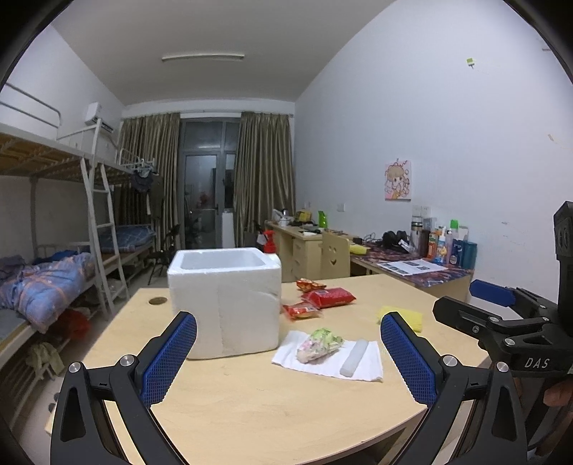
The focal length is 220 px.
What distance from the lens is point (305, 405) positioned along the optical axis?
0.792ft

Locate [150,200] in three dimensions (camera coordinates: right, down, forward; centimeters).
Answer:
(-208.5, -74.3, 281.9)

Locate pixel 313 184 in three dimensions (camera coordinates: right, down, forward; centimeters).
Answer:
(36.2, -92.8, 304.1)

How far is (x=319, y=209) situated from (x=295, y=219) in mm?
418

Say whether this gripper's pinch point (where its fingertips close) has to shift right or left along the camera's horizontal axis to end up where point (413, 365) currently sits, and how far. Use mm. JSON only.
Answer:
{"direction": "right", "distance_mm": 51}

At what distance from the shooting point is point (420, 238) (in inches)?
45.76

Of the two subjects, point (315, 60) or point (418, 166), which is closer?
point (418, 166)

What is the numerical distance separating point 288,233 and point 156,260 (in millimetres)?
1983

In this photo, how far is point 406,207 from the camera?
1.421 metres

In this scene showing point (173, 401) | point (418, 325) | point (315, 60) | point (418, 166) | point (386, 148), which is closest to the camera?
point (173, 401)

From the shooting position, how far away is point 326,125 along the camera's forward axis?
2526mm

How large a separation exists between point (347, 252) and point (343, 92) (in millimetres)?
2062

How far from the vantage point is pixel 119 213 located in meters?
3.004

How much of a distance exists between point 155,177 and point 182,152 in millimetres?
796

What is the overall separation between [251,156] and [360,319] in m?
3.616

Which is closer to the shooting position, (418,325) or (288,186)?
(418,325)

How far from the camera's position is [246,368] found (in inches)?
12.35

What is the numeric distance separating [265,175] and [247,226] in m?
0.940

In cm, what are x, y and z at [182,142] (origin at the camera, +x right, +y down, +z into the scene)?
(-188.2, -189.3, 326.0)

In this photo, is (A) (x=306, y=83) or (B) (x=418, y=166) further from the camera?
(A) (x=306, y=83)

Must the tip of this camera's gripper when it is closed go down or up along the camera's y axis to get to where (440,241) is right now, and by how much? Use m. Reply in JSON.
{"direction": "up", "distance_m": 0.080}

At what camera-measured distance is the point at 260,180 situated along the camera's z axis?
3658 mm

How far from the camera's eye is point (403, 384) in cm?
26.0

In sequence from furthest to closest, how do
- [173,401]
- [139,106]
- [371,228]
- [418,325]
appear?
[139,106], [371,228], [418,325], [173,401]

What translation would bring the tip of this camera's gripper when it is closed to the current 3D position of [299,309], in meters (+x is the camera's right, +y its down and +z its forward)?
(0.025, 0.101, 0.356)

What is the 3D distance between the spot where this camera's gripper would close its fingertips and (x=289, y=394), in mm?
215

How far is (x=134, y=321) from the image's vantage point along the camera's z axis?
402mm
